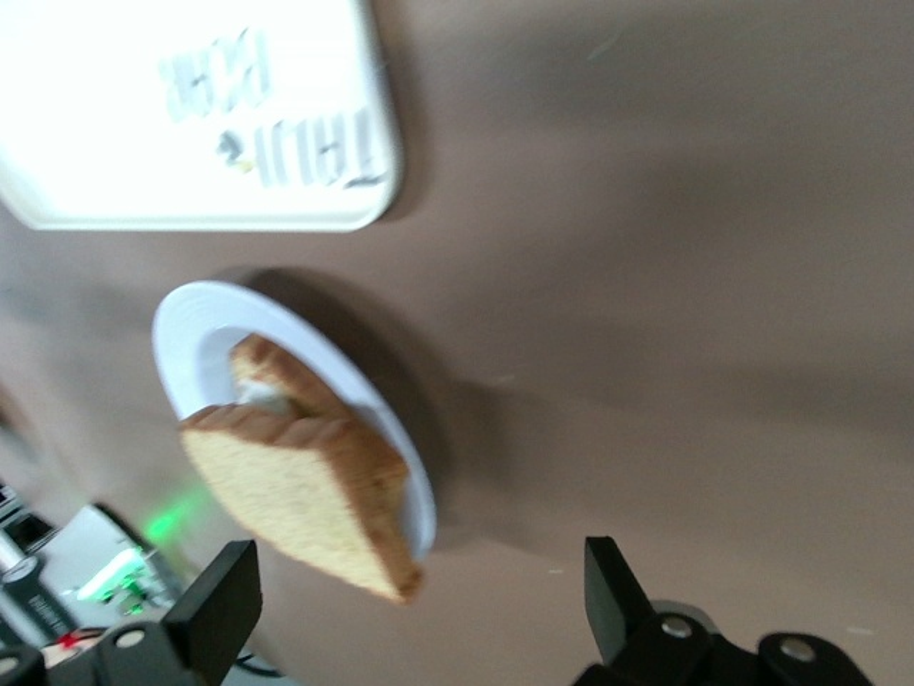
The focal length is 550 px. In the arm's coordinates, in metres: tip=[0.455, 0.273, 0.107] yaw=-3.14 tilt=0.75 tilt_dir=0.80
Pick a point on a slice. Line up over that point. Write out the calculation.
Slice: pixel (312, 485)
Spot straight below the gripper: (568, 360)
Offset right in the image ≈ -0.095 m
Offset up in the image ≈ -0.068 m
Image right, in the arm's axes = (cos(yaw), sin(yaw)) = (cos(-3.14), sin(-3.14)) = (-1.000, -0.002)
Image up, in the arm's axes = (-sin(yaw), cos(yaw)) = (0.002, -1.000)
Move = offset right × image right + offset up × image up = -0.095 × (-1.000, -0.002) + (-0.068) × (0.002, -1.000) = (0.095, 0.068) m
Target = tip + move = (0.455, 0.273) + (0.095, 0.068) = (0.550, 0.341) m
Length of the move = √(0.095² + 0.068²) = 0.117 m
Lined up already (within 0.02 m)? 0.117 ≥ 0.02, so no
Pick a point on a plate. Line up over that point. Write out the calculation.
Plate: pixel (204, 317)
Spot straight below the gripper: (568, 360)
Offset right in the image ≈ -0.213 m
Offset up in the image ≈ -0.033 m, after correcting for the viewing angle (in raw pixels, the point is above the landing spot)
Image right, in the arm's axes = (cos(yaw), sin(yaw)) = (cos(-3.14), sin(-3.14)) = (-1.000, -0.002)
Image up, in the arm's axes = (-sin(yaw), cos(yaw)) = (0.002, -1.000)
Move = offset right × image right + offset up × image up = -0.213 × (-1.000, -0.002) + (-0.033) × (0.002, -1.000) = (0.213, 0.033) m
Target = tip + move = (0.455, 0.273) + (0.213, 0.033) = (0.668, 0.306) m
Length of the move = √(0.213² + 0.033²) = 0.216 m
Lined up already (within 0.02 m)? 0.216 ≥ 0.02, so no
